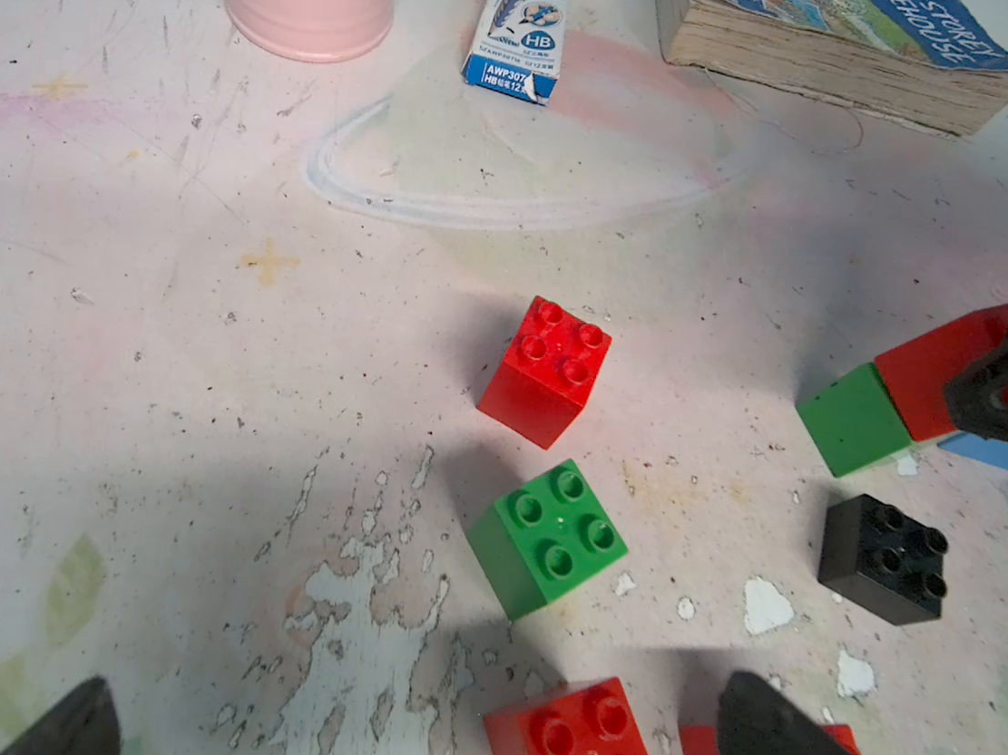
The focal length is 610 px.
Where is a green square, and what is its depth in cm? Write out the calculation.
Position in the image: (850, 418)
Edge pixels: (814, 443), (892, 403)
Span in pixels = sqrt((892 - 814)^2 + (443 - 403)^2) = 88 px
Real span: about 3.6 cm
Depth = focal length * real span / span in pixels = 610 * 3.6 / 88 = 25.0 cm
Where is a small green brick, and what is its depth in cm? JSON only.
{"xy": [542, 538], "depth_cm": 18.7}
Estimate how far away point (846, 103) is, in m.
0.375
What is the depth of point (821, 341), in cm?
28.9
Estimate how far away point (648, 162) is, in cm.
32.9
